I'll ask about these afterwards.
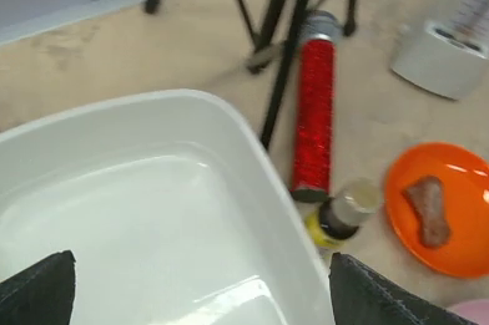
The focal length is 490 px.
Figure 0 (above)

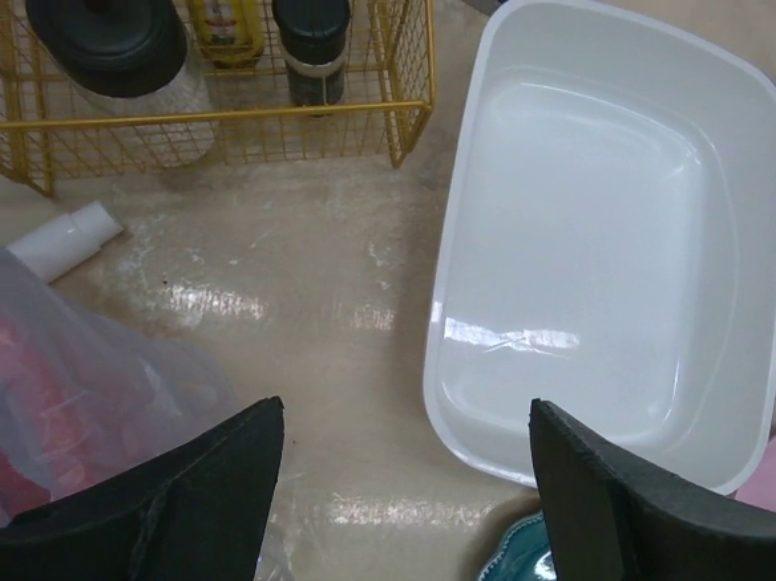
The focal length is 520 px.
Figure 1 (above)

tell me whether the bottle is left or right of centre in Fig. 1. left
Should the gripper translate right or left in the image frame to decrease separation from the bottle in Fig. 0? right
